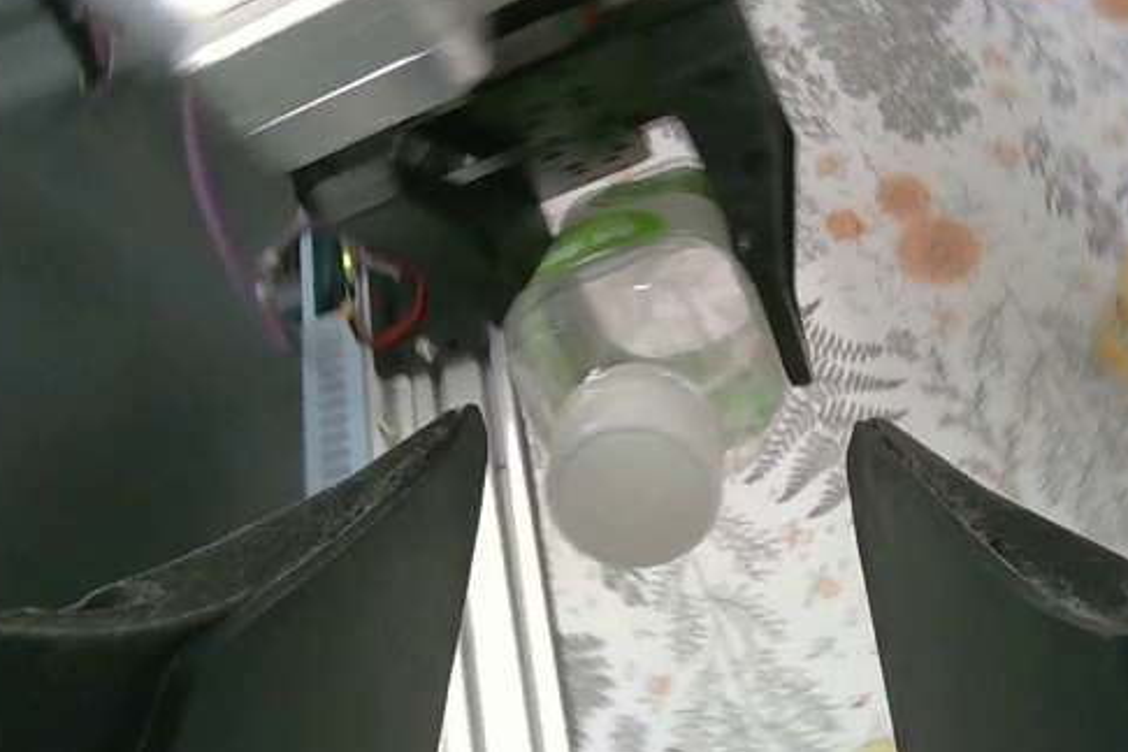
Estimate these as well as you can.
Find the distance between the white cap @ 637,437 and the green label @ 606,233. Answer in a sentence.
The straight-line distance between the white cap @ 637,437 and the green label @ 606,233 is 3in.
Is the white cap @ 637,437's width under 0.6in?
Nope
Between the green label @ 606,233 and the white cap @ 637,437, what's closest to the camera? Answer in a sentence.
Comparing the green label @ 606,233 with the white cap @ 637,437, the nearer to the camera is the white cap.
